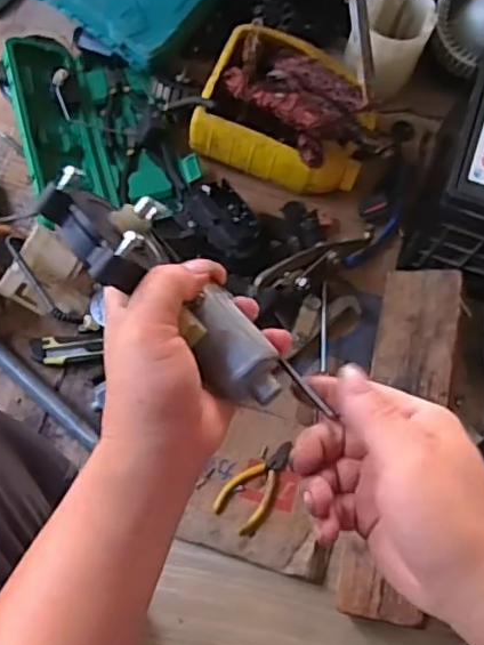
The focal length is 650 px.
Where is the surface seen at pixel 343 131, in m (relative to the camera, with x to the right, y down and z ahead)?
(0.117, -0.224, 0.775)

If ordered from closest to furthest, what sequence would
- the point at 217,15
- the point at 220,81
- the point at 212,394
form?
the point at 212,394 → the point at 220,81 → the point at 217,15

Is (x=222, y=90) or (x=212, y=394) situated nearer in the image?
(x=212, y=394)

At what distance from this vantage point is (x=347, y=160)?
842mm

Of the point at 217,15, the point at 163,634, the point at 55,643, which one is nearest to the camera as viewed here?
the point at 55,643

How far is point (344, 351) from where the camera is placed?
83.8 cm

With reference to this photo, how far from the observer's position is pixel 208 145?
831mm

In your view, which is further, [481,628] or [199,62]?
[199,62]

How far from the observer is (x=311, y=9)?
0.947 m

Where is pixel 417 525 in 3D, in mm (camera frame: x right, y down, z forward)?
(78, 92, 302)

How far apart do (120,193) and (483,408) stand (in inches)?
21.17

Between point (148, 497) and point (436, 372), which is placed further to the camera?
point (436, 372)

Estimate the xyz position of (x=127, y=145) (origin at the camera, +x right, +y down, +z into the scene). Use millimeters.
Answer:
(-156, -241, 873)

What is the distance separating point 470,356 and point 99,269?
64.5 cm

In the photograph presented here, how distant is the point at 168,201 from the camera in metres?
0.858

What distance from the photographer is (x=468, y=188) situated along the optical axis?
699mm

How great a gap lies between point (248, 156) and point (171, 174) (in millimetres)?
109

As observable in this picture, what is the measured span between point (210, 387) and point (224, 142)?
532mm

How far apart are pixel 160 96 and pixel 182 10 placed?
11.3cm

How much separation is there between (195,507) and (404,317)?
333 millimetres

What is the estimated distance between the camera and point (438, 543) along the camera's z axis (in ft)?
0.979

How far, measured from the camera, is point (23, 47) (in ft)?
2.794

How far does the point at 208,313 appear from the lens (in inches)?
14.06
